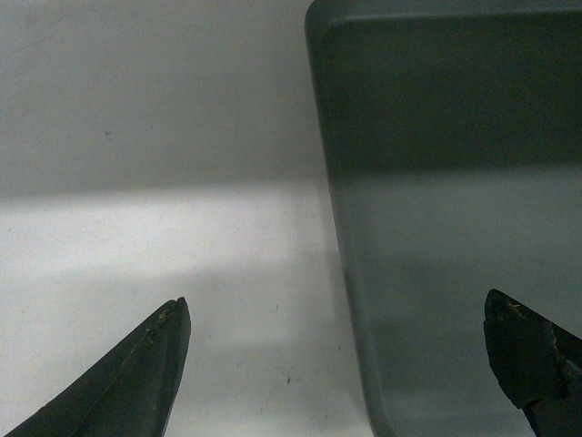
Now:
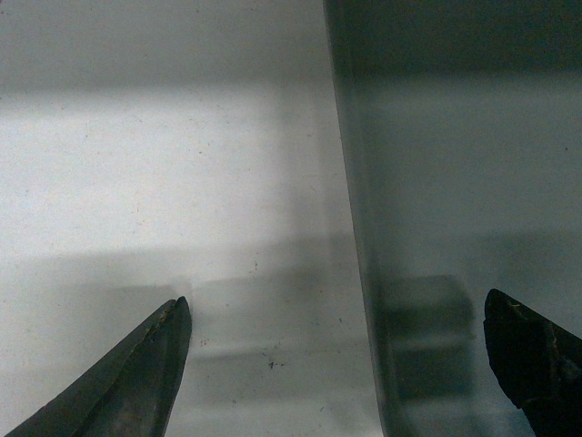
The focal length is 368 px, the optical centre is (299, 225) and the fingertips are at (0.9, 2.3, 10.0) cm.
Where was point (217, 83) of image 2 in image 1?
[249, 181]
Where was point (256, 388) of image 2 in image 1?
[278, 398]
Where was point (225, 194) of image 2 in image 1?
[254, 258]
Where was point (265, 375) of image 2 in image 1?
[284, 388]
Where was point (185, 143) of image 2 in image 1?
[227, 221]
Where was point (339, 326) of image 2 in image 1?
[339, 352]
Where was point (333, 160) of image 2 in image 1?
[330, 232]
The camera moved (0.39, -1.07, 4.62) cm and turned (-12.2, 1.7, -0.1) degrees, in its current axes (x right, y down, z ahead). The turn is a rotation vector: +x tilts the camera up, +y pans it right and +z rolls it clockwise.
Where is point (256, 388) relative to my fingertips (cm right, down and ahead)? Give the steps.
Match in image 1: (278, 398)
Lens distortion: small
With the camera's turn undone = (278, 398) rotated by (12.2, -1.7, 0.1) degrees = (269, 310)
Disparity in y = 310 - 388 = -78 px
Pixels from centre = 310 - 225 = 85 px
Depth = (focal length × move down - pixels from centre × move ahead) / disparity = (368 × (-1.07) - 85 × 4.62) / (-78) = (-393.76 - 392.7) / (-78) = -786.46 / (-78) = 10.1 cm
Right of the camera = (x - centre x) × depth / focal length = (256 - 299) × 10.1 / 368 = -1.2 cm
Down from the camera = (y - centre y) × depth / focal length = (388 - 225) × 10.1 / 368 = 4.5 cm
From the fingertips = (right, down, depth) - fingertips = (-1.2, 4.5, 10.1) - (0.9, 2.3, 10.0) = (-2.1, 2.2, 0.1) cm
Is that point where the fingertips would close? no
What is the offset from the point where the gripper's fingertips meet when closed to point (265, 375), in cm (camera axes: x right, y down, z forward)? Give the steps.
Match in image 1: (284, 388)
Lens distortion: small
With the camera's turn undone = (284, 388) rotated by (12.2, -1.7, 0.1) degrees = (274, 301)
Disparity in y = 301 - 375 = -74 px
Pixels from centre = 301 - 225 = 76 px
Depth = (focal length × move down - pixels from centre × move ahead) / disparity = (368 × (-1.07) - 76 × 4.62) / (-74) = (-393.76 - 351.12) / (-74) = -744.88 / (-74) = 10.1 cm
Right of the camera = (x - centre x) × depth / focal length = (265 - 299) × 10.1 / 368 = -0.9 cm
Down from the camera = (y - centre y) × depth / focal length = (375 - 225) × 10.1 / 368 = 4.1 cm
From the fingertips = (right, down, depth) - fingertips = (-0.9, 4.1, 10.1) - (0.9, 2.3, 10.0) = (-1.8, 1.8, 0.1) cm
Is that point where the fingertips would close? maybe
